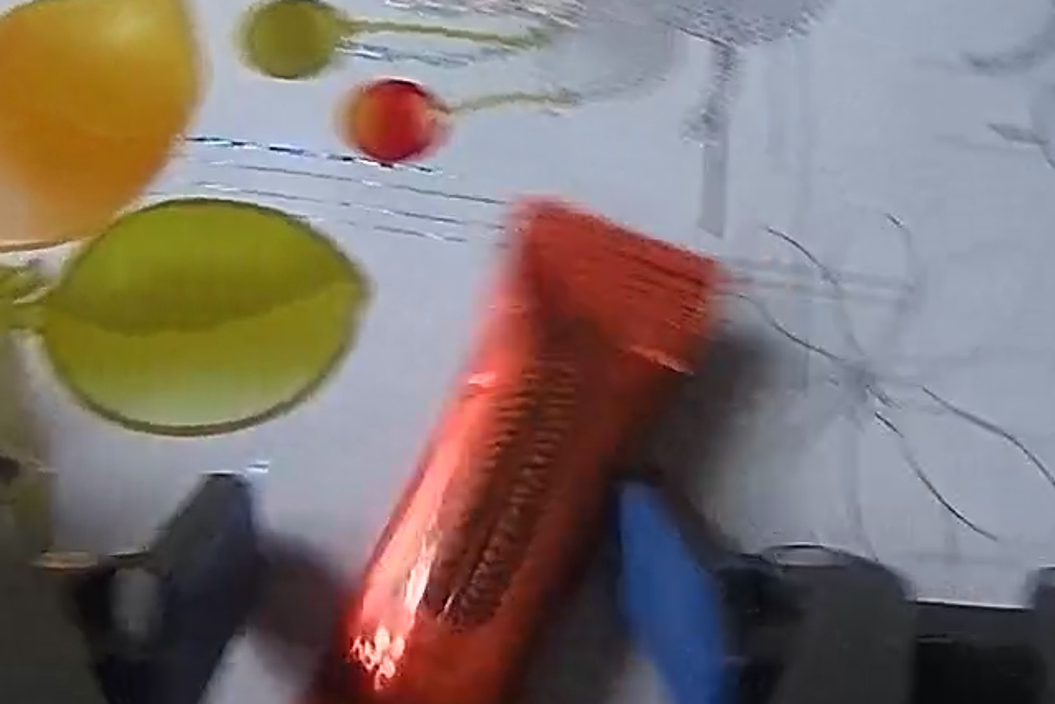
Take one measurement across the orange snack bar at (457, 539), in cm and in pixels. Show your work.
True span ≈ 2.3 cm
Opposite edges: (396, 510), (567, 592)
Apparent span = sqrt((567 - 396)^2 + (592 - 510)^2) = 190 px
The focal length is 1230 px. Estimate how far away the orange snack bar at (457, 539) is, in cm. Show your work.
Distance from the camera = focal length * true span / apparent span = 1230 * 2.3 / 190 = 14.9 cm
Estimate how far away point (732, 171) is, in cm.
20.4
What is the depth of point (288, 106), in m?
0.211
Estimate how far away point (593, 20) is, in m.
0.222
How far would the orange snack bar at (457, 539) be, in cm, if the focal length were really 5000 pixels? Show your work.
Distance from the camera = focal length * true span / apparent span = 5000 * 2.3 / 190 = 60.5 cm
